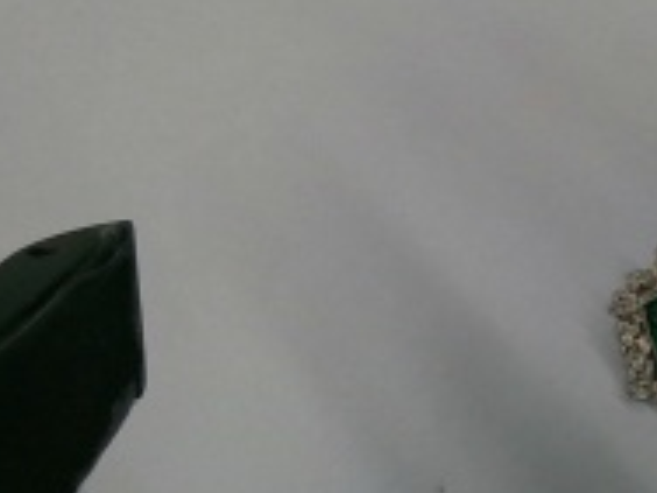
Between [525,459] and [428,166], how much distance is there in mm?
79

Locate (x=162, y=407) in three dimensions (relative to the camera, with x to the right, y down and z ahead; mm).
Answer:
(-40, 39, 197)

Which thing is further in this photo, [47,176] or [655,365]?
[47,176]

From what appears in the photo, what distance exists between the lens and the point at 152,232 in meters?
0.22

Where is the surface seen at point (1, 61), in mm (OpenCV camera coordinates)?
(-104, -60, 256)

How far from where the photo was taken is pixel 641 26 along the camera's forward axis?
202 millimetres

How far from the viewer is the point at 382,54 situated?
0.22 metres

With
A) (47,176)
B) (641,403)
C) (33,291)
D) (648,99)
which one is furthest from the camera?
(47,176)

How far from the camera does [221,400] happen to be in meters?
0.19

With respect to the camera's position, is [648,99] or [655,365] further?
[648,99]

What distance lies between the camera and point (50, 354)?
64 millimetres

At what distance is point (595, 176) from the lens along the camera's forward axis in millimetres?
189

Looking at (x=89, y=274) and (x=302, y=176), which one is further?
(x=302, y=176)

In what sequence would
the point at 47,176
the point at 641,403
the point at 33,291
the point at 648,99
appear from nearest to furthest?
1. the point at 33,291
2. the point at 641,403
3. the point at 648,99
4. the point at 47,176

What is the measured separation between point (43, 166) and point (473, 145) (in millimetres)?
127

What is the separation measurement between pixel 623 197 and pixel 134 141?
140mm

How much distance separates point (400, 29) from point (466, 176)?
0.05 meters

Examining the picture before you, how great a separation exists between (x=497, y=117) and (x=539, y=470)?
0.09 m

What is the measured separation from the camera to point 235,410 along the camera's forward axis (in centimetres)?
19.2

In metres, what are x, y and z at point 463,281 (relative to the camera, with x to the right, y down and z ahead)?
(0.034, 0.009, 0.189)

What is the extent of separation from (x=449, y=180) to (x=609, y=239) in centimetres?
4.5

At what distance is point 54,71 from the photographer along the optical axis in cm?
24.8

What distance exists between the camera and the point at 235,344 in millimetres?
198
